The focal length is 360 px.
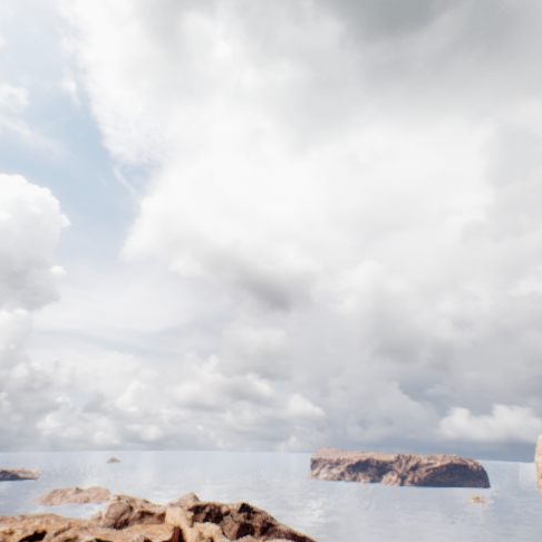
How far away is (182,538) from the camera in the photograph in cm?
7519

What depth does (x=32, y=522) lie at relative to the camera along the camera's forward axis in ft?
212

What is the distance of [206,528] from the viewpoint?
78978mm

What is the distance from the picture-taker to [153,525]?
74116 mm

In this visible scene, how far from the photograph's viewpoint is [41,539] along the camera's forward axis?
6078cm

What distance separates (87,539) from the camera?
174 feet

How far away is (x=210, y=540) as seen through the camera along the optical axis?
73.1 m

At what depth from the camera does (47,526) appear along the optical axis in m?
63.3

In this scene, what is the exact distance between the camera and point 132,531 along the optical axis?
70442mm
